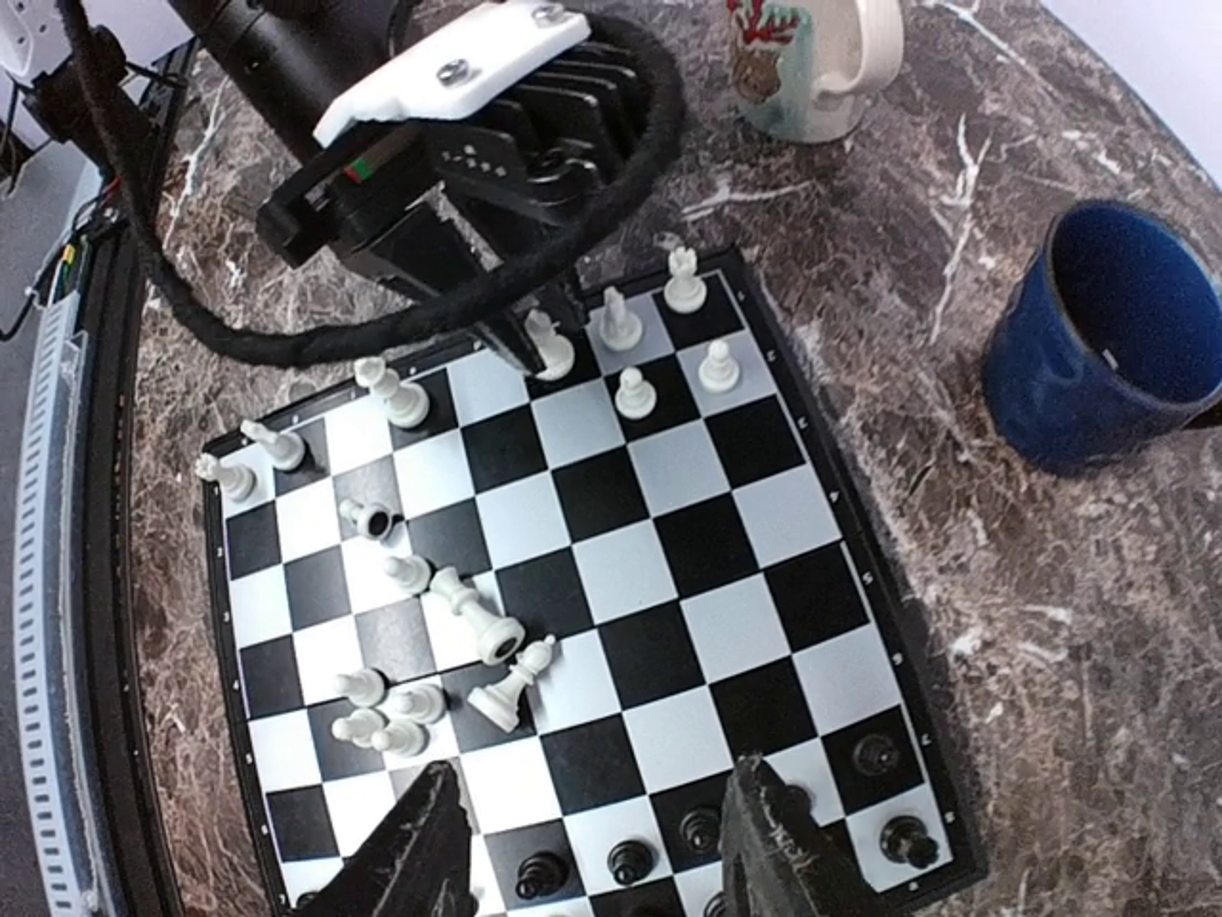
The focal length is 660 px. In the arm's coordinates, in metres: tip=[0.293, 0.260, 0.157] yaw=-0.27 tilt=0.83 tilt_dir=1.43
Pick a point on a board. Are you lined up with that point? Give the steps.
Board: at (690, 545)
Where the gripper would land if it went straight down: (652, 744)
Error right in the image: about 0.015 m
Error up in the image: about 0.072 m
Image right, in the arm's axes = (cos(yaw), sin(yaw)) = (cos(-0.27), sin(-0.27)) = (0.964, -0.267)
Image up, in the arm's axes = (-sin(yaw), cos(yaw)) = (0.267, 0.964)
Move = error right * image right + error up * image up = 0.015 * (0.964, -0.267) + 0.072 * (0.267, 0.964) = (0.034, 0.065) m
Goal = tip + move = (0.293, 0.260) + (0.034, 0.065) = (0.327, 0.325) m
Length of the move = sqrt(0.034^2 + 0.065^2) = 0.073 m
Lined up (within 0.02 m)? 0.073 >= 0.02, so no
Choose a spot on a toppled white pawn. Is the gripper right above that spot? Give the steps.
Toppled white pawn: at (235, 478)
Where the gripper would land if it went straight down: (652, 744)
Error right in the image: about -0.187 m
Error up in the image: about 0.107 m
Image right, in the arm's axes = (cos(yaw), sin(yaw)) = (cos(-0.27), sin(-0.27)) = (0.964, -0.267)
Image up, in the arm's axes = (-sin(yaw), cos(yaw)) = (0.267, 0.964)
Move = error right * image right + error up * image up = -0.187 * (0.964, -0.267) + 0.107 * (0.267, 0.964) = (-0.152, 0.153) m
Goal = tip + move = (0.293, 0.260) + (-0.152, 0.153) = (0.141, 0.413) m
Length of the move = sqrt((-0.152)^2 + 0.153^2) = 0.216 m
Lined up (within 0.02 m)? 0.216 >= 0.02, so no
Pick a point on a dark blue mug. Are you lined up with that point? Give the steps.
Dark blue mug: at (1114, 295)
Where the gripper would land if it went straight down: (652, 744)
Error right in the image: about 0.208 m
Error up in the image: about 0.155 m
Image right, in the arm's axes = (cos(yaw), sin(yaw)) = (cos(-0.27), sin(-0.27)) = (0.964, -0.267)
Image up, in the arm's axes = (-sin(yaw), cos(yaw)) = (0.267, 0.964)
Move = error right * image right + error up * image up = 0.208 * (0.964, -0.267) + 0.155 * (0.267, 0.964) = (0.242, 0.094) m
Goal = tip + move = (0.293, 0.260) + (0.242, 0.094) = (0.535, 0.354) m
Length of the move = sqrt(0.242^2 + 0.094^2) = 0.260 m
Lined up (within 0.02 m)? 0.260 >= 0.02, so no
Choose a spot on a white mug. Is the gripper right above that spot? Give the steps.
White mug: at (812, 58)
Where the gripper would land if it went straight down: (652, 744)
Error right in the image: about 0.093 m
Error up in the image: about 0.284 m
Image right, in the arm's axes = (cos(yaw), sin(yaw)) = (cos(-0.27), sin(-0.27)) = (0.964, -0.267)
Image up, in the arm's axes = (-sin(yaw), cos(yaw)) = (0.267, 0.964)
Move = error right * image right + error up * image up = 0.093 * (0.964, -0.267) + 0.284 * (0.267, 0.964) = (0.165, 0.249) m
Goal = tip + move = (0.293, 0.260) + (0.165, 0.249) = (0.458, 0.509) m
Length of the move = sqrt(0.165^2 + 0.249^2) = 0.299 m
Lined up (within 0.02 m)? 0.299 >= 0.02, so no
